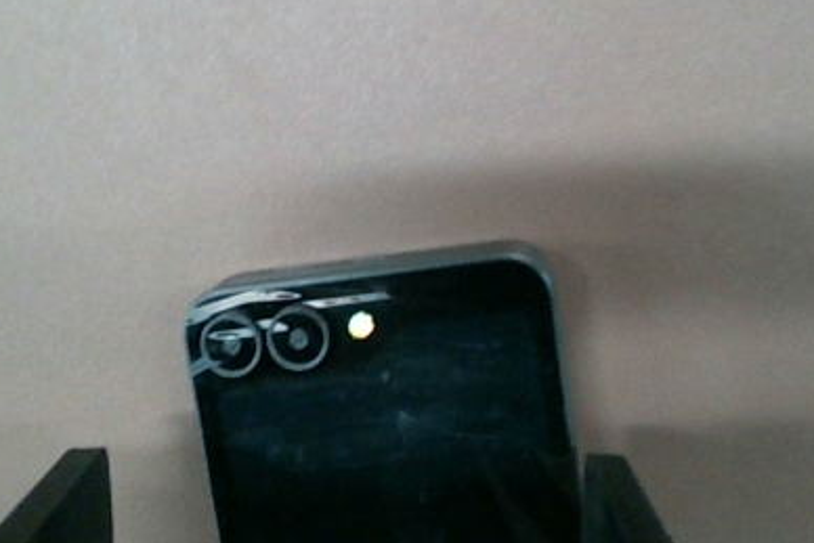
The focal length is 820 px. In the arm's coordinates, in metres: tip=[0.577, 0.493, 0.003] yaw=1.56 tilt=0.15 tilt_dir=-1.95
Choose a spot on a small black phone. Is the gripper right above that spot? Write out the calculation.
Small black phone: pixel (382, 395)
Spot straight below the gripper: (354, 474)
Gap right in the image ≈ 0.008 m
Gap up in the image ≈ 0.020 m
Image right, in the arm's axes = (cos(yaw), sin(yaw)) = (cos(1.56), sin(1.56)) = (0.011, 1.000)
Image up, in the arm's axes = (-sin(yaw), cos(yaw)) = (-1.000, 0.011)
Move = gap right · image right + gap up · image up = 0.008 · (0.011, 1.000) + 0.020 · (-1.000, 0.011) = (-0.020, 0.008) m
New position = tip + move = (0.577, 0.493) + (-0.020, 0.008) = (0.557, 0.501) m
Distance to move = √((-0.020)² + 0.008²) = 0.022 m
Lined up (within 0.02 m)? 0.022 ≥ 0.02, so no
